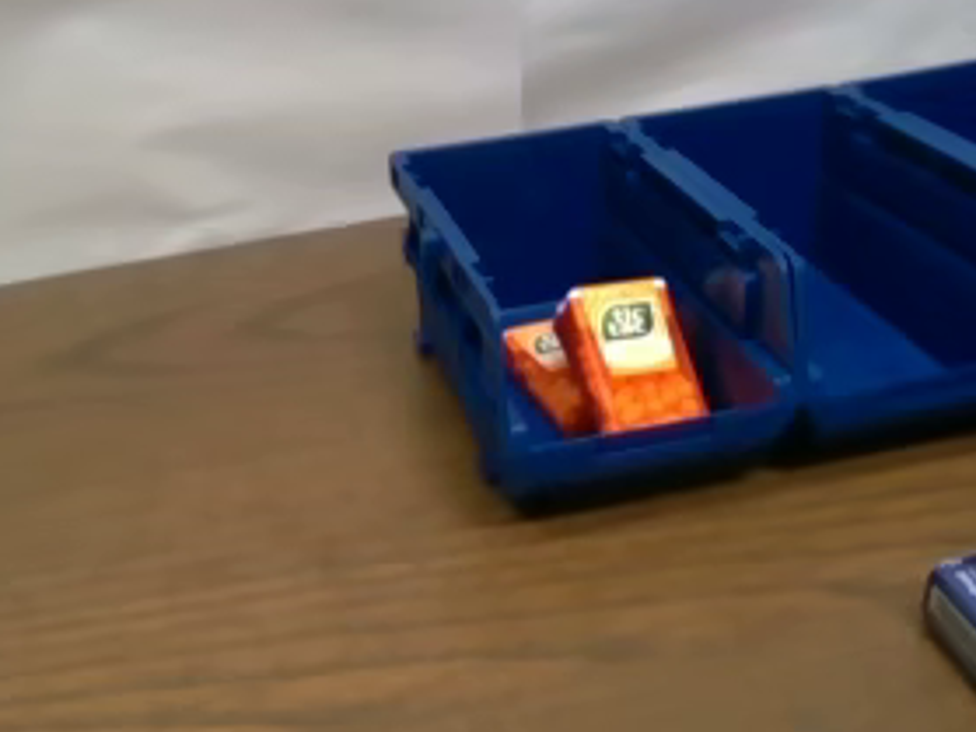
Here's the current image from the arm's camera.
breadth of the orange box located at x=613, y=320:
38 millimeters.
